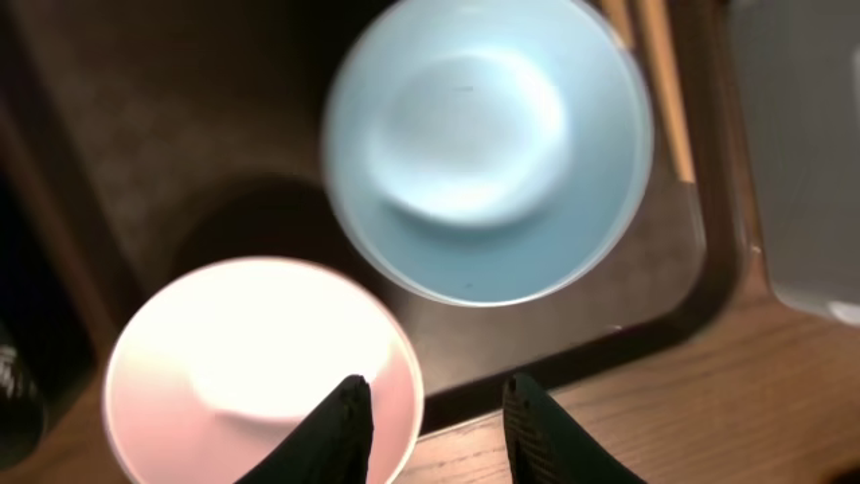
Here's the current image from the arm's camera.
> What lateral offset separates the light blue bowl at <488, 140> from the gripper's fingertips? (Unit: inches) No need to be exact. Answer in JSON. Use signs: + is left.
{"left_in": -1}
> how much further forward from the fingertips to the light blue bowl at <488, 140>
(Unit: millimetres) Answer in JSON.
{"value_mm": 134}
